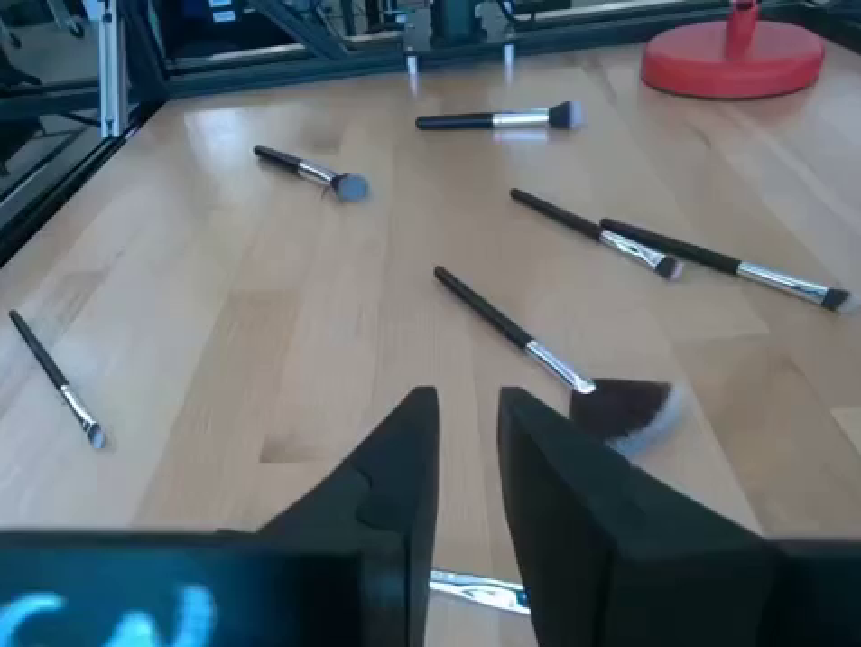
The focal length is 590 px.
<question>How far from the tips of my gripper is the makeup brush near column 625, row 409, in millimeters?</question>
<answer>around 139 mm</answer>
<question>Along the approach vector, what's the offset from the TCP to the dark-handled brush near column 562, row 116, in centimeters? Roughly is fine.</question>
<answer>around 39 cm</answer>
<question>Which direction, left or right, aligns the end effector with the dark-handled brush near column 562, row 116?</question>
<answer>right</answer>
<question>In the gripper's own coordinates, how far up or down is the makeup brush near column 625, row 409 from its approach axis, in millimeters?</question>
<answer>55 mm down</answer>
